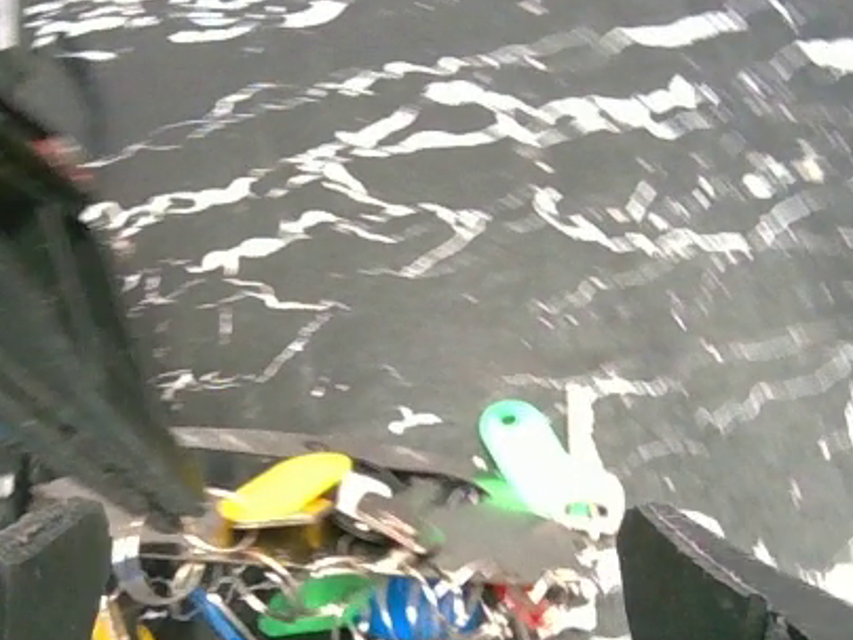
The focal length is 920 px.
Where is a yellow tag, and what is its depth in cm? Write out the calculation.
Location: (271, 501)
Edge pixels: (217, 508), (340, 478)
Size in pixels = √((340 − 217)² + (508 − 478)²) = 127 px
True size ≈ 3.3 cm
Depth = focal length × true size ÷ size in pixels = 920 × 3.3 ÷ 127 = 23.9 cm
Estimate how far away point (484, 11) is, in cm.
41.6
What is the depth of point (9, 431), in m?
0.189
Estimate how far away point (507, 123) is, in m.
0.379
